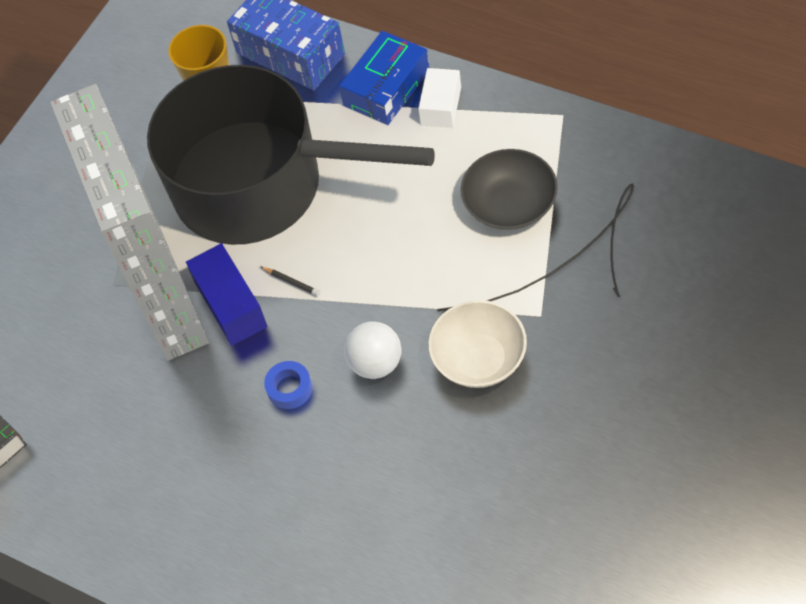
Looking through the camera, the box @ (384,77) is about 1.88 m away.
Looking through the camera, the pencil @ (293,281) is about 1.78 m away.
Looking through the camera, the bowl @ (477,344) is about 1.71 m away.
